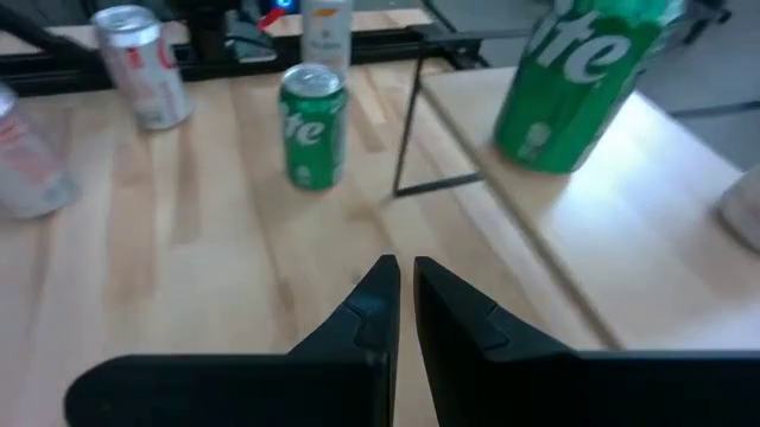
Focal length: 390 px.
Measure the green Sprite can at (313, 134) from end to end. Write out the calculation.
True span: about 12.4 cm
Edges: (313, 64), (313, 189)
Span in the image = 189 - 64 = 125 px
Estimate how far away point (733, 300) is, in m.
0.212
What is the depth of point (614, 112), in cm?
22.0
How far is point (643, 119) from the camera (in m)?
0.326
